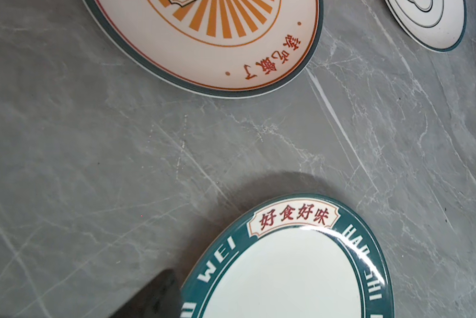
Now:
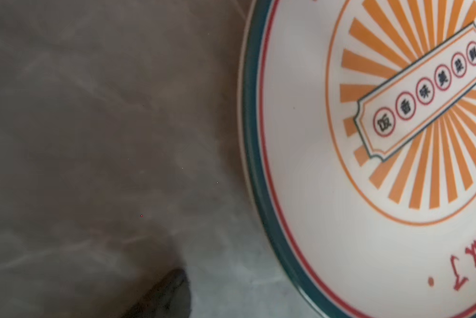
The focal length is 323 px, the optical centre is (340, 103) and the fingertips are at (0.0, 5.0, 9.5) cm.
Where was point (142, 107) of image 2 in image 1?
out of view
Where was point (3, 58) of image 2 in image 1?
out of view
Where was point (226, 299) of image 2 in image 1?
[84, 69]
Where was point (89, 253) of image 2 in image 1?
out of view
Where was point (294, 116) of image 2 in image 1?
out of view
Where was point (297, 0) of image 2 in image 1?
out of view
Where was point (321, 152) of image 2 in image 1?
out of view
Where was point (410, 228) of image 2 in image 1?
[210, 46]
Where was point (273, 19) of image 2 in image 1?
out of view
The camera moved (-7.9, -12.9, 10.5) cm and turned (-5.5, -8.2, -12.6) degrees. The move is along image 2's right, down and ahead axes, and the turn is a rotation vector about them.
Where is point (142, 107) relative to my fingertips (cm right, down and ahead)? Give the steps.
In image 1: out of view, so can't triangulate
Depth ≈ 9.3 cm
Right of the camera = (x - centre x) × depth / focal length = (142 - 340) × 9.3 / 323 = -5.7 cm
Down from the camera = (y - centre y) × depth / focal length = (107 - 103) × 9.3 / 323 = 0.1 cm
Offset = (right, down, depth) - fingertips = (-5.7, 0.1, 9.3) - (0.0, 5.0, 9.5) = (-5.7, -4.9, -0.2) cm
Between the fingers? no
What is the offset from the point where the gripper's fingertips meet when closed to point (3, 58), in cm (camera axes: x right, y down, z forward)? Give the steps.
In image 1: out of view, so can't triangulate
Depth ≈ 7.9 cm
Right of the camera = (x - centre x) × depth / focal length = (3 - 340) × 7.9 / 323 = -8.2 cm
Down from the camera = (y - centre y) × depth / focal length = (58 - 103) × 7.9 / 323 = -1.1 cm
Offset = (right, down, depth) - fingertips = (-8.2, -1.1, 7.9) - (0.0, 5.0, 9.5) = (-8.2, -6.1, -1.6) cm
Between the fingers? no
